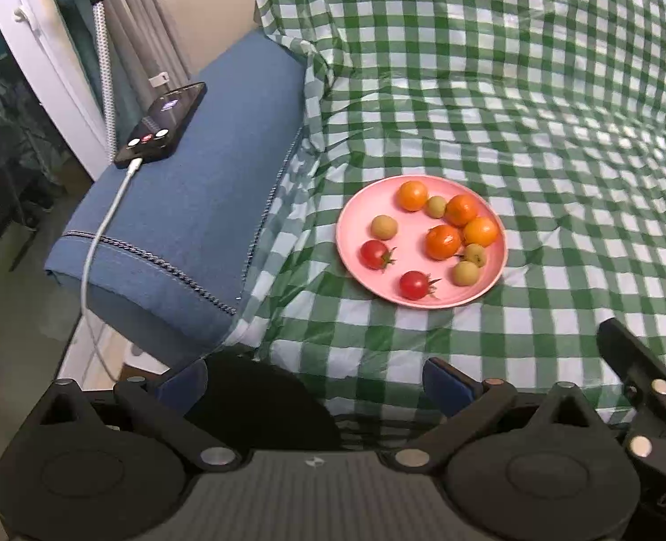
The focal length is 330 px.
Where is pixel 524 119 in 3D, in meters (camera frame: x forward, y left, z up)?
(0.497, -0.361, 0.283)

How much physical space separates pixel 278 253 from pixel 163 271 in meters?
0.140

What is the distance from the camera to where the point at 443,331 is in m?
0.314

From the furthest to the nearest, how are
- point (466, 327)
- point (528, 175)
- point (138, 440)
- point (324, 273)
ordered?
1. point (528, 175)
2. point (324, 273)
3. point (466, 327)
4. point (138, 440)

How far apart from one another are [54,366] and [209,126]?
94.6 centimetres

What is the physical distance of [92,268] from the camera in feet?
0.718

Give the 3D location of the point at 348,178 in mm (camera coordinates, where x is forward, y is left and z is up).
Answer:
(459, -22, 130)

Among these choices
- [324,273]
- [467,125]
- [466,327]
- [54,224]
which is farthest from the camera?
[54,224]

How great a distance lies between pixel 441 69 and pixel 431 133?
19.6 centimetres

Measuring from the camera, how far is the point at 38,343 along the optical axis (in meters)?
0.775

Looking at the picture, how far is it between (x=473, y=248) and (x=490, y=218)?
0.191 ft

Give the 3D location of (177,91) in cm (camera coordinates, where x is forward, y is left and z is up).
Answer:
(36.2, 20.4, 24.3)

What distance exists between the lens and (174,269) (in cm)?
24.9

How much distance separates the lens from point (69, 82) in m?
0.627

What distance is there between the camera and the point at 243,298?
0.316 meters

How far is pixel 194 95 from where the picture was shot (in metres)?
0.340

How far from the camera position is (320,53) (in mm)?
524

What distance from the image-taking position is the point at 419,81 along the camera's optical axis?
580 mm

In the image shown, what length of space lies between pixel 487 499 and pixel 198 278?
26.8 centimetres

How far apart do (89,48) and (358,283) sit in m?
0.868

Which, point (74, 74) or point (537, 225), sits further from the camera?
point (74, 74)

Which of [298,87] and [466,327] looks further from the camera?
[298,87]

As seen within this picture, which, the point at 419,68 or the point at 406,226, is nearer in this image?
the point at 406,226
